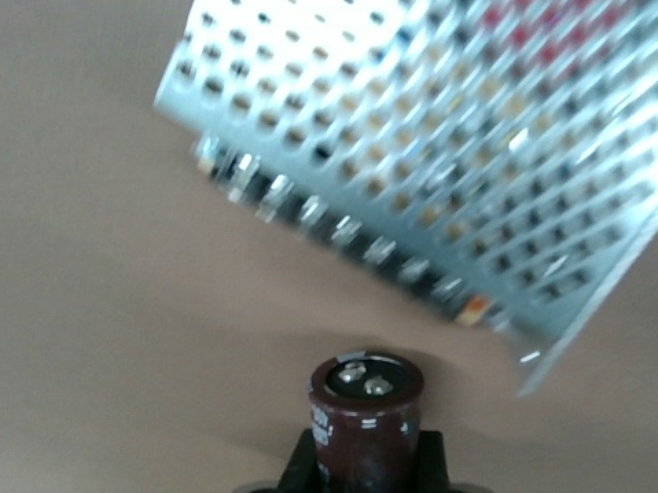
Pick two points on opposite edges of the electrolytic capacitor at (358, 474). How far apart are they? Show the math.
True size ≈ 2.5 cm
Opposite edges: (318, 472), (413, 477)
Size in the image = sqrt((413 - 318)^2 + (477 - 472)^2) = 95 px
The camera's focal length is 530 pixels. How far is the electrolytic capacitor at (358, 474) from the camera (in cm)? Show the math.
Depth = focal length * true size / size in the image = 530 * 2.5 / 95 = 13.9 cm
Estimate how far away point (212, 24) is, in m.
0.115
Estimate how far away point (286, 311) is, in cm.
15.5
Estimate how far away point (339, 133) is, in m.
0.119
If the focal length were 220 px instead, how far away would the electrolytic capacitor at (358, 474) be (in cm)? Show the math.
Depth = focal length * true size / size in the image = 220 * 2.5 / 95 = 5.8 cm
